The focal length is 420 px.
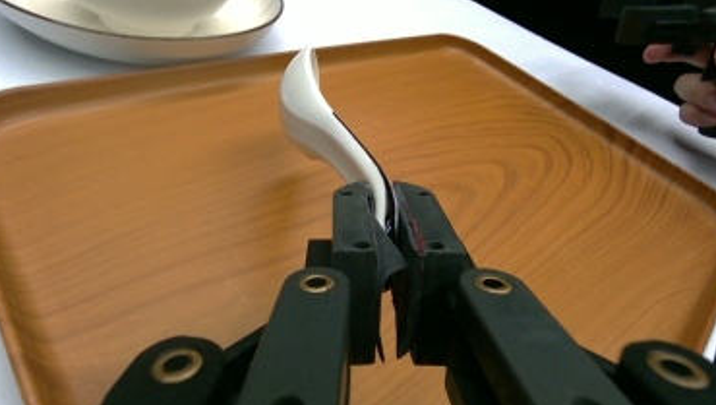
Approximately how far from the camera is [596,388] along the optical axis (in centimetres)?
5.1

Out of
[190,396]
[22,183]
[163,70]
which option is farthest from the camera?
[163,70]

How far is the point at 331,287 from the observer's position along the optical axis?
0.07 metres

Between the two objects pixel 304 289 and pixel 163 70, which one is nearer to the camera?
pixel 304 289

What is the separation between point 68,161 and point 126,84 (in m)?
0.07

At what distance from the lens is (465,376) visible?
73 millimetres

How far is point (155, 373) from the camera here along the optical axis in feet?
0.18

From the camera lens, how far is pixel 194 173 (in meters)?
0.23

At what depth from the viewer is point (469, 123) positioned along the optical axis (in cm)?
35.2

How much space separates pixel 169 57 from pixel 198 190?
0.371 ft

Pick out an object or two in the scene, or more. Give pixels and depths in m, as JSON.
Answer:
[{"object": "spoon", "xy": [329, 128], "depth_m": 0.161}]

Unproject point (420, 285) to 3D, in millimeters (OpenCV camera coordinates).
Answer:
(12, 16, 81)

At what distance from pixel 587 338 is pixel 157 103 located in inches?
11.10

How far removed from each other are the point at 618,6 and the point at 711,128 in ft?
0.43

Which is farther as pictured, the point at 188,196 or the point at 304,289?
the point at 188,196

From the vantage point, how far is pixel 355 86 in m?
0.34

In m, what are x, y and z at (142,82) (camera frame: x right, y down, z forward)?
(-0.137, -0.076, 0.258)

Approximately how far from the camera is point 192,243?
19.4 cm
